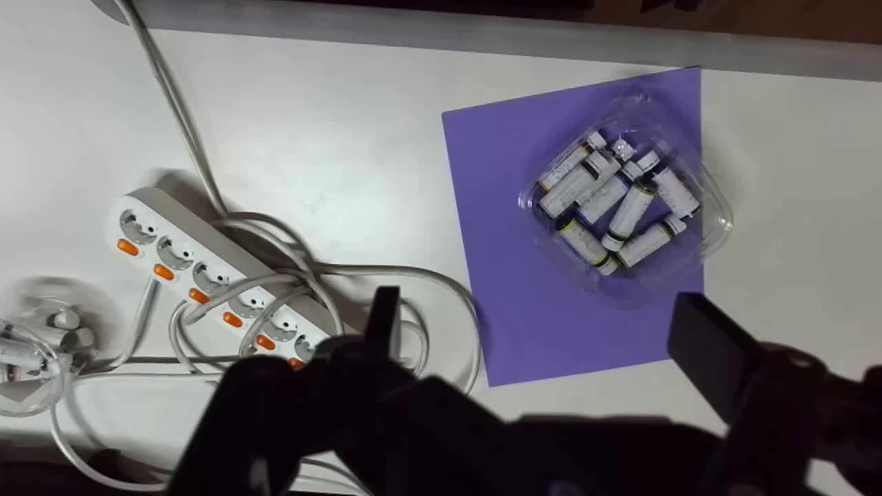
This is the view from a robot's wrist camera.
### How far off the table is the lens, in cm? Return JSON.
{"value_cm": 53.4}

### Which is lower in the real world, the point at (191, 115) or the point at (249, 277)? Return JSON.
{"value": "point at (191, 115)"}

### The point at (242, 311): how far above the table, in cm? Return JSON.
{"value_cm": 5.4}

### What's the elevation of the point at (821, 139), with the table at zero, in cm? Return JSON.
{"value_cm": 0.0}

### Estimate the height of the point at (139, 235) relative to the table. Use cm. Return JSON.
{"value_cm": 4.3}

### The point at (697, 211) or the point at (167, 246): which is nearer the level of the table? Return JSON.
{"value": "point at (697, 211)"}

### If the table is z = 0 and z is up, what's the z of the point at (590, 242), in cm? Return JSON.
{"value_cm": 2.3}

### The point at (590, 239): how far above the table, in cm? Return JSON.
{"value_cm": 2.3}

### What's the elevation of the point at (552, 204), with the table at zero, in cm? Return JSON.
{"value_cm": 2.5}

